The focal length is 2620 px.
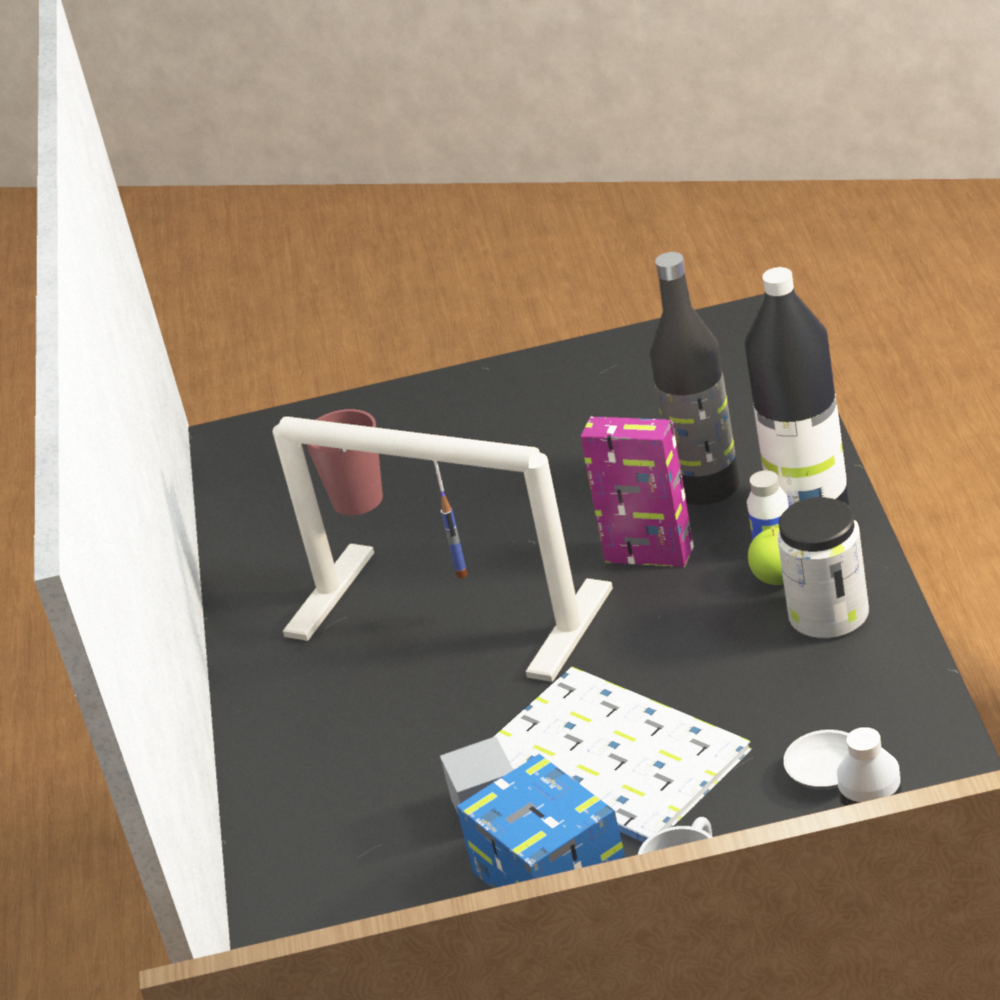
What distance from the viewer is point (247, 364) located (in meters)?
5.061

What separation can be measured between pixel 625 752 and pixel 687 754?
0.064m

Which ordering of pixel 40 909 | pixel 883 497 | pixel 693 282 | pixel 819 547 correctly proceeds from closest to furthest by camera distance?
pixel 819 547 < pixel 40 909 < pixel 883 497 < pixel 693 282

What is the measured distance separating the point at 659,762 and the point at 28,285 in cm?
317.1

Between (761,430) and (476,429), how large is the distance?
1.514 feet

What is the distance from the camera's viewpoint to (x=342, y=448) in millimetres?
2776

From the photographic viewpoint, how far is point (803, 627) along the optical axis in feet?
8.936

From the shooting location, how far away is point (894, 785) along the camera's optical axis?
94.79 inches

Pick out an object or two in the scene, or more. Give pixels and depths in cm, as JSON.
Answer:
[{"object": "cup", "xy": [349, 468], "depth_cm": 280.7}, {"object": "bottle", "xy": [692, 390], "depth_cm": 286.3}]

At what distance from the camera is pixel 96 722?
2.098 m

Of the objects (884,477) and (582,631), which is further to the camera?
(884,477)

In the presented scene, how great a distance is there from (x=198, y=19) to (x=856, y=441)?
179.3 cm

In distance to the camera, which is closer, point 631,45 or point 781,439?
point 781,439

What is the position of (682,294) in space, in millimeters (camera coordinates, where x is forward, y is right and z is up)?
(2822, 196, 221)

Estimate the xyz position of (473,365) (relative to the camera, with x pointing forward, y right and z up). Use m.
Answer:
(3.276, -0.033, 0.168)

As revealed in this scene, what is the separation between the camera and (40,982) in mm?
3782

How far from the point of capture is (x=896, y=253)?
16.288ft

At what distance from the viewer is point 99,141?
3.019 meters
